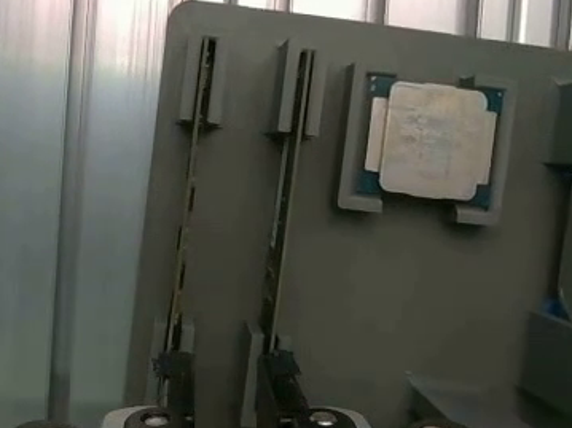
viewer distance to the spot at pixel (411, 236) = 263 mm.
the spot at pixel (61, 121) depth (from camera) = 242 mm.
range to the grey holder at (372, 293) = 263 mm.
the processor chip at (427, 143) distance from lens = 249 mm.
